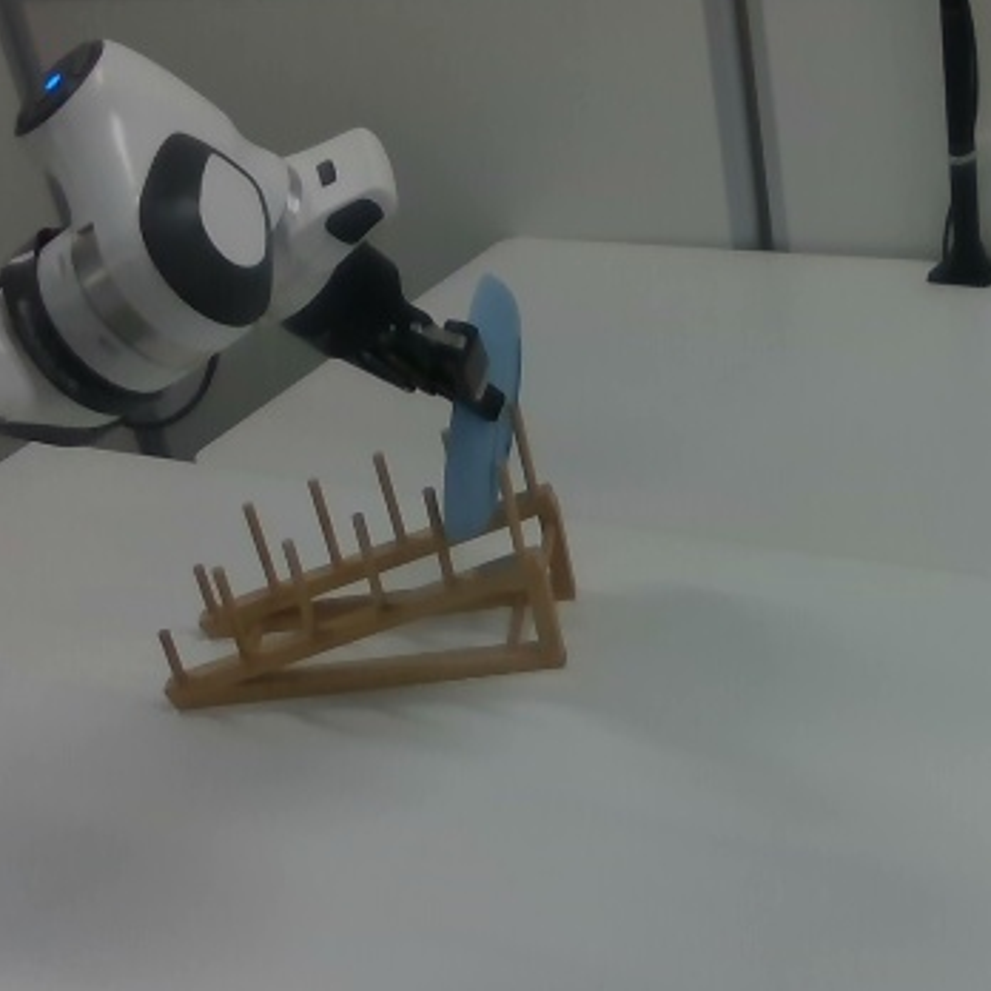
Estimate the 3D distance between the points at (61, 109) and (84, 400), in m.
0.153
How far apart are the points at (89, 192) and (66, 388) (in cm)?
10.6
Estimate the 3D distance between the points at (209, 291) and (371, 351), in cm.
22.4
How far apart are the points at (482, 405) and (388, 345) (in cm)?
9.2
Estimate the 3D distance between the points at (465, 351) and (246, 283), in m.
0.200
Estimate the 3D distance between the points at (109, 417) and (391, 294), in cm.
19.8
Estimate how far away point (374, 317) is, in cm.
107.6
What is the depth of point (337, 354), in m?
1.092
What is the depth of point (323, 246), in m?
1.022
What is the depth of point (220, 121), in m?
0.982
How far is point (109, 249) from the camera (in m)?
0.900
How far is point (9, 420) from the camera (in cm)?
93.5
